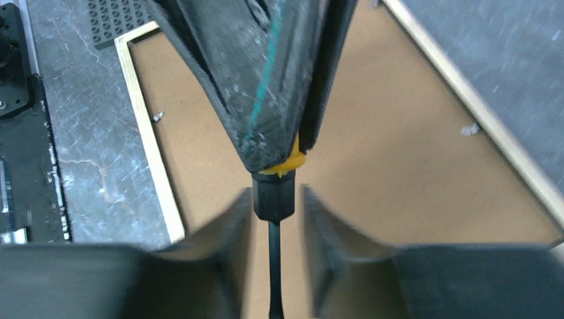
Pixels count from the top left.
- closer: point <403, 220> or point <116, 96>: point <403, 220>
- point <403, 220> to point <149, 213> straight line: 26 centimetres
- point <149, 213> z distance from camera: 31 centimetres
- far object point <481, 145> vs point <261, 117>: point <481, 145>
